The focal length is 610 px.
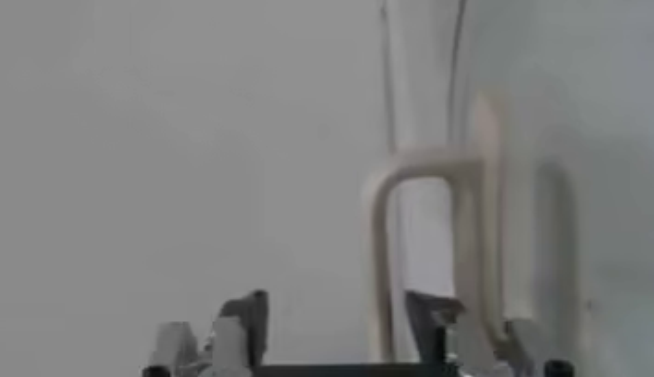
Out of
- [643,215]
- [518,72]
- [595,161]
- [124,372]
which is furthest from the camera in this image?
[124,372]

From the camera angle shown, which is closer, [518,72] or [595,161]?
[595,161]

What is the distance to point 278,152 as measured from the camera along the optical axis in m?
0.590

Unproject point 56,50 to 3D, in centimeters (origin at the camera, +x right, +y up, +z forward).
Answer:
(-26.0, 13.2, 56.7)

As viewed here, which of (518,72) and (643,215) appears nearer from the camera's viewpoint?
(643,215)

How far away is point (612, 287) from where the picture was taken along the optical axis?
7.47 inches

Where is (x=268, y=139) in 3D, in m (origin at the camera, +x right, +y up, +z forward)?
(-0.057, 0.048, 0.588)

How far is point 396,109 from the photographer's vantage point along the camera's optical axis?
564 mm

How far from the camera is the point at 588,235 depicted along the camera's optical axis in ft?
0.665

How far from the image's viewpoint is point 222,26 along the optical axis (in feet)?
1.863

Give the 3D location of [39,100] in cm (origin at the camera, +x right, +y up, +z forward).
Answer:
(-27.9, 8.5, 57.5)

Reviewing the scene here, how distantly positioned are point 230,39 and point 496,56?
0.357 m

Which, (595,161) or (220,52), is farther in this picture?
(220,52)

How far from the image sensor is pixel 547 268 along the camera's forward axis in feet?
0.783

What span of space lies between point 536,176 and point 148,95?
16.95 inches

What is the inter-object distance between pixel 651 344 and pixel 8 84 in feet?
1.910

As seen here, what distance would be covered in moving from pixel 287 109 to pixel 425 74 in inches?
7.52

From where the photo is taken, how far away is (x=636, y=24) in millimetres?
162

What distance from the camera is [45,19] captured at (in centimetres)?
56.2

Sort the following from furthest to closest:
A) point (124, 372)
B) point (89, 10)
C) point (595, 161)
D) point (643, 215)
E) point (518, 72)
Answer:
point (124, 372), point (89, 10), point (518, 72), point (595, 161), point (643, 215)

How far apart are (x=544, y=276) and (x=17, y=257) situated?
0.535 m

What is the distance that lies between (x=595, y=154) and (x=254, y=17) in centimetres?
43.3

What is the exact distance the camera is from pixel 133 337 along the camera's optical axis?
2.025 ft
